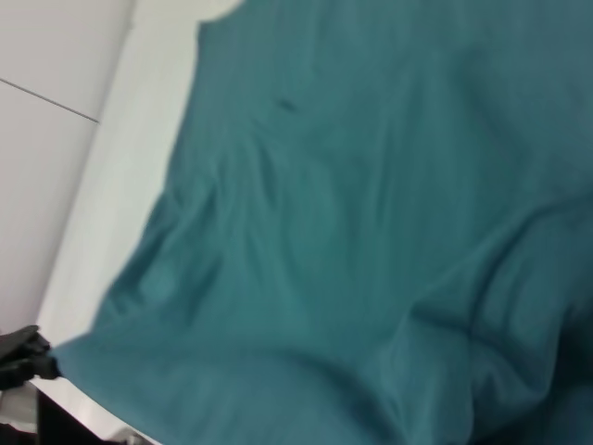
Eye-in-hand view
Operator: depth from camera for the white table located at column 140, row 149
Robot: 767 millimeters.
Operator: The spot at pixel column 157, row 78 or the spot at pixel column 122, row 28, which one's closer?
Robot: The spot at pixel column 157, row 78.
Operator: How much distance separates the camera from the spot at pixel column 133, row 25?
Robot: 1041 millimeters.
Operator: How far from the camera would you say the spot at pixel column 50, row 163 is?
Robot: 952 millimeters.
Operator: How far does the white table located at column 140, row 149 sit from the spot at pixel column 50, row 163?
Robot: 274 millimeters.
